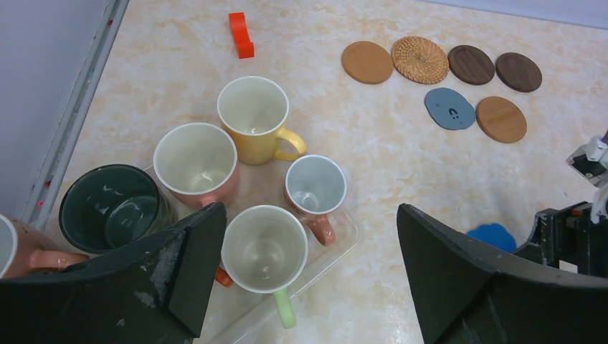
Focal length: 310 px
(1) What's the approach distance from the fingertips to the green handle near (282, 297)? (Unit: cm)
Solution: 1.4 cm
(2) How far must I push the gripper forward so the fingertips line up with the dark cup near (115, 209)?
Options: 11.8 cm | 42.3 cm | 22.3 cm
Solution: 11.8 cm
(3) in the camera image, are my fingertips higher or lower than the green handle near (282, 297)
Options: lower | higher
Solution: higher
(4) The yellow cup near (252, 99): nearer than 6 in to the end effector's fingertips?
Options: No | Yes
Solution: No
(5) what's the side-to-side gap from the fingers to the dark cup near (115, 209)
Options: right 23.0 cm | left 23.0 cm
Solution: left 23.0 cm
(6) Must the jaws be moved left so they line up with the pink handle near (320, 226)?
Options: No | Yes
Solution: No
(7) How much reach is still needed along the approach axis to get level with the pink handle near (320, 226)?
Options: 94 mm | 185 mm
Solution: 94 mm
